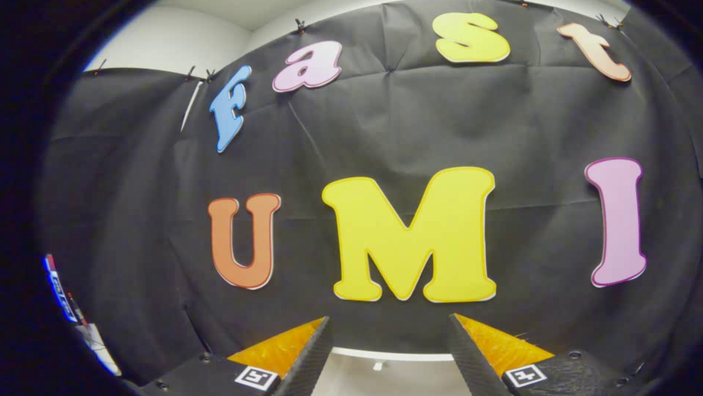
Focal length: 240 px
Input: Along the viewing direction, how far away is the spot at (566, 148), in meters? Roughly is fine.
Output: 0.31 meters
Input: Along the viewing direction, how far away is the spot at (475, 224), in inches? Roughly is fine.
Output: 15 inches
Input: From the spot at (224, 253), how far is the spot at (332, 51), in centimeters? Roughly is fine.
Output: 77 centimeters
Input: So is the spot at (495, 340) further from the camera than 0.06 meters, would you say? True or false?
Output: True
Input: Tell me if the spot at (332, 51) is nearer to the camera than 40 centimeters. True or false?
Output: False
